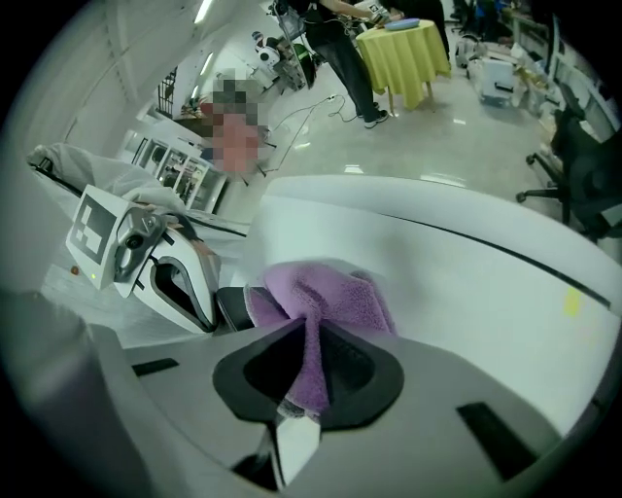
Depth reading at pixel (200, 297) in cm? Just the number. 11.5
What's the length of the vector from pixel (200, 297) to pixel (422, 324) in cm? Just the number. 21.3
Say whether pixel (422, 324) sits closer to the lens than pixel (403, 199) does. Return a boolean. true
